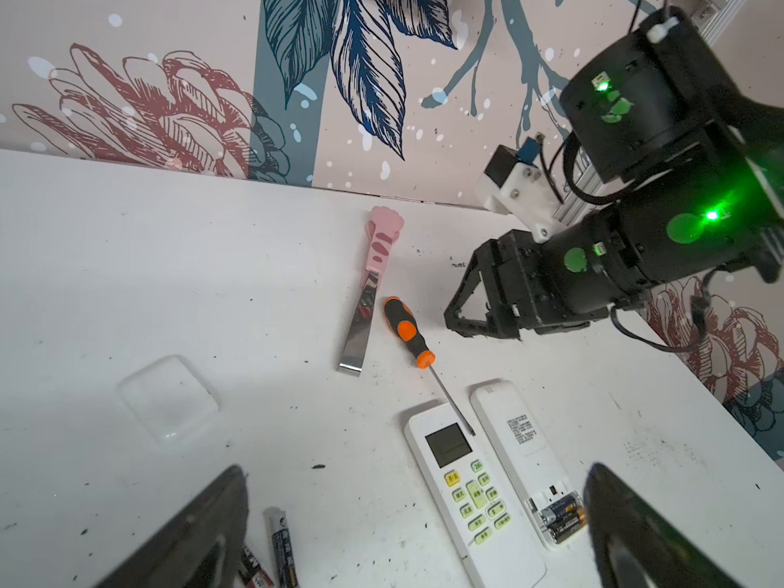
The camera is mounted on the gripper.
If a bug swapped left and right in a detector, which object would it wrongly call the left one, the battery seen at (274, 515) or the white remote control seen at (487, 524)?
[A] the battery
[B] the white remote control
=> B
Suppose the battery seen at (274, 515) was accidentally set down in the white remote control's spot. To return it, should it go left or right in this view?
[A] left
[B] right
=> A
